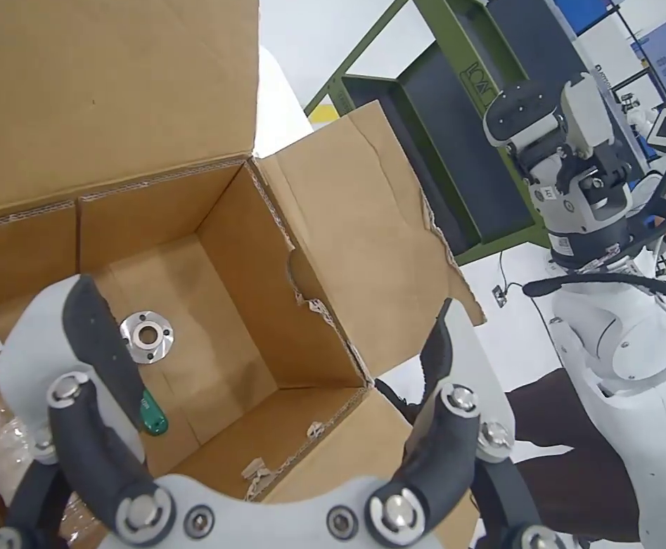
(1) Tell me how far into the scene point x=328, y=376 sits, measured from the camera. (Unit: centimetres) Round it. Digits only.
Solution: 34
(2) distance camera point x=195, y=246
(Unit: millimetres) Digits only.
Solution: 395
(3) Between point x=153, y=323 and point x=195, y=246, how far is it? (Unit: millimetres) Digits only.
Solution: 112
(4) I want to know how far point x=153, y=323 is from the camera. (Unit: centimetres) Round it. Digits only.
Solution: 32
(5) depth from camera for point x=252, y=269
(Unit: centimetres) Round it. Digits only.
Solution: 35
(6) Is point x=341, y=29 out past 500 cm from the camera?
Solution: no
